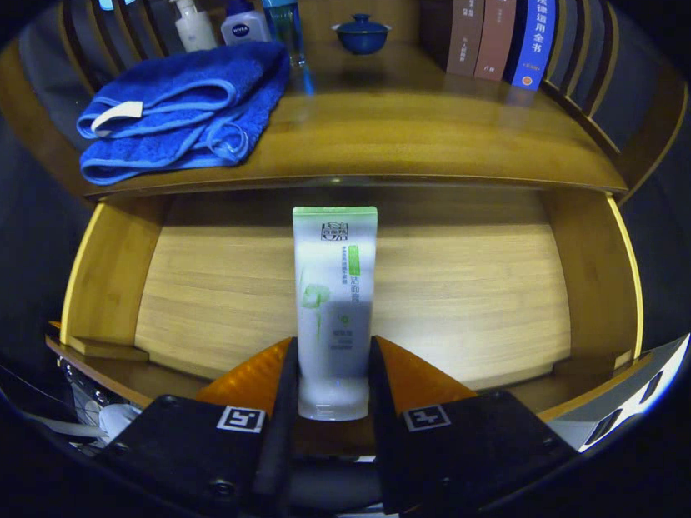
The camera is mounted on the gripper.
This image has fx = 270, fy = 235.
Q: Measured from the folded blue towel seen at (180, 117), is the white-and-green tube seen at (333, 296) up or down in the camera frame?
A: down
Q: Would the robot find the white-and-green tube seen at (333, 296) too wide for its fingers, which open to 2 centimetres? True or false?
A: true
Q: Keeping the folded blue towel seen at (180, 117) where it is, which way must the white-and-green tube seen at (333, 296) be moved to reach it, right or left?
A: left
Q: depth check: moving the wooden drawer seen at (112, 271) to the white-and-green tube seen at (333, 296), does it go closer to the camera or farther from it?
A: closer
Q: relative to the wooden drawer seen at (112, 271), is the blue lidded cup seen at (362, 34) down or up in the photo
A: up
